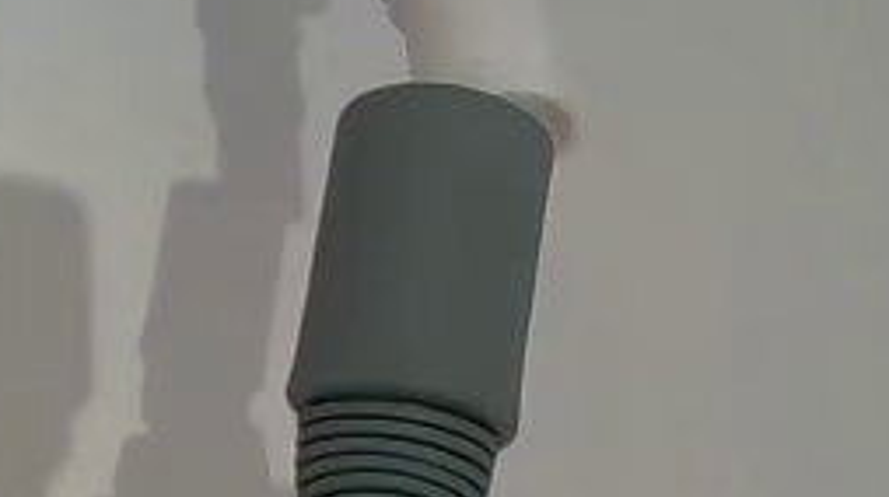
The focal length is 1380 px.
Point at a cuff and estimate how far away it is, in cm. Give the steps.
Pixel: (425, 250)
Edges: (320, 235), (533, 275)
Apparent span = √((533 − 320)² + (275 − 235)²) = 217 px
True span ≈ 2.8 cm
Distance = focal length × true span ÷ apparent span = 1380 × 2.8 ÷ 217 = 17.8 cm
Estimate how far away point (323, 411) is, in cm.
17.1
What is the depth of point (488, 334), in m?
0.173
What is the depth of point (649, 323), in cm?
40.7
